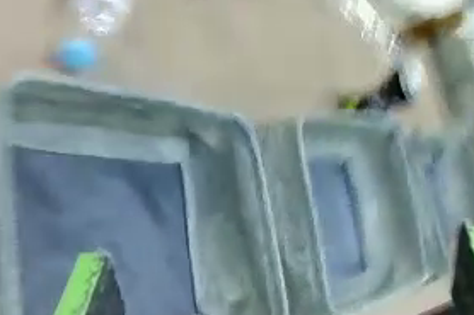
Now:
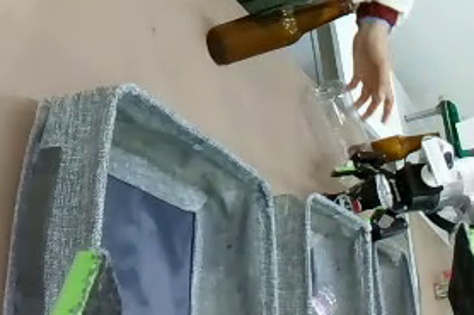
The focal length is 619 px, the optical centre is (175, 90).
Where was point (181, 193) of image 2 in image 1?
[157, 147]
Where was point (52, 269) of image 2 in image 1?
out of view
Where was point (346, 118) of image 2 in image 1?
[381, 3]
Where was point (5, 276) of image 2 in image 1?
out of view
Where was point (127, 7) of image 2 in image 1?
out of view
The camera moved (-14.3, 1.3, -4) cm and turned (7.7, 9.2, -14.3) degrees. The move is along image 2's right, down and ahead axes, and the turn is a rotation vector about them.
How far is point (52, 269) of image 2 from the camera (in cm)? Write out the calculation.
Same point in image 1: out of view, so can't triangulate
Depth by eye ~ 40.0 cm
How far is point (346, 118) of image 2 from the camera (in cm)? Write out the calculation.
Same point in image 1: (381, 3)
Lens distortion: too large to triangulate
Depth by eye ~ 134.5 cm
